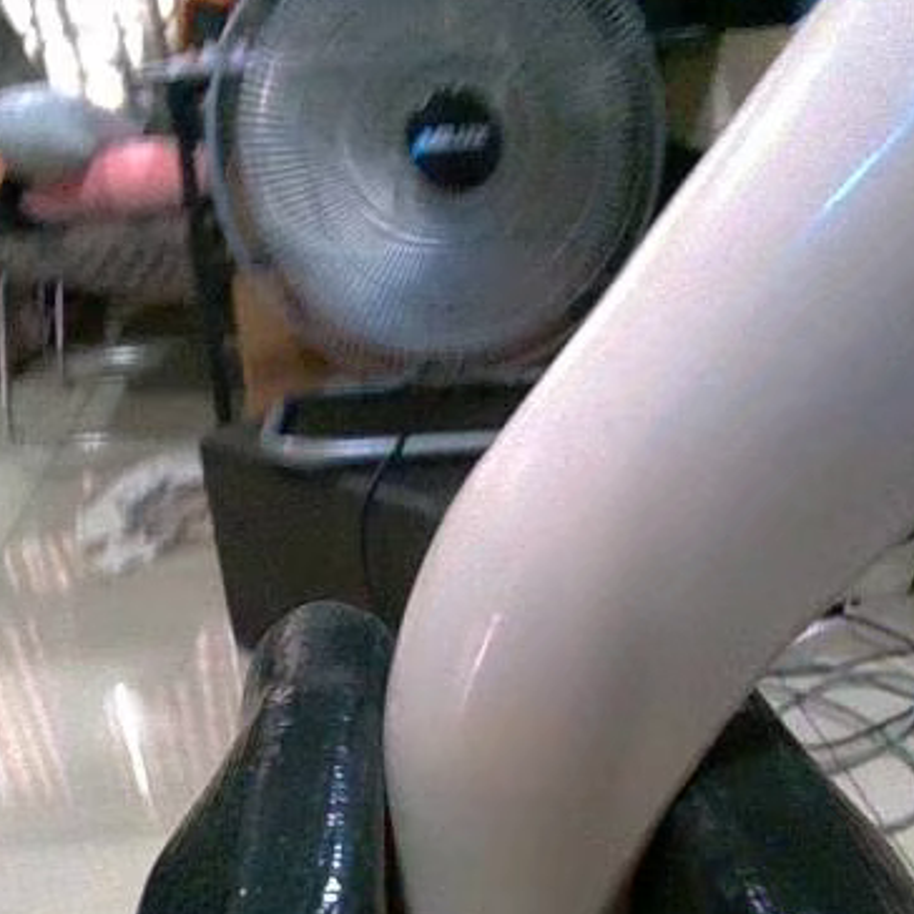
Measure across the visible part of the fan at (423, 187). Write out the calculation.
Physical size ≈ 42.0 cm
Edges: (214, 187), (656, 187)
Size in pixels = 656 - 214 = 442 px
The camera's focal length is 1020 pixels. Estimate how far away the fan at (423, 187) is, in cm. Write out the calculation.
Distance = focal length * physical size / size in pixels = 1020 * 42.0 / 442 = 96.9 cm
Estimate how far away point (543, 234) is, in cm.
96.7
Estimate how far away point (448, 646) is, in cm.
6.7
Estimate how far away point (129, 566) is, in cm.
144.2
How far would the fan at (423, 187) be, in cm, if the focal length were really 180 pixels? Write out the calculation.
Distance = focal length * physical size / size in pixels = 180 * 42.0 / 442 = 17.1 cm
